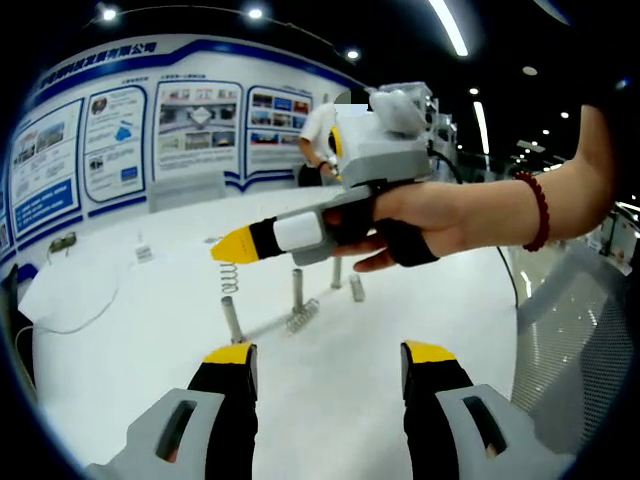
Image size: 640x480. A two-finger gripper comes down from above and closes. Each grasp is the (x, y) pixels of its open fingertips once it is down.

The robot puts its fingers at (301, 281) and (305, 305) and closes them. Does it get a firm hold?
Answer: Yes

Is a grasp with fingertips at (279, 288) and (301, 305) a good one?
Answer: Yes

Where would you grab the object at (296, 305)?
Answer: [[274, 292], [320, 296]]

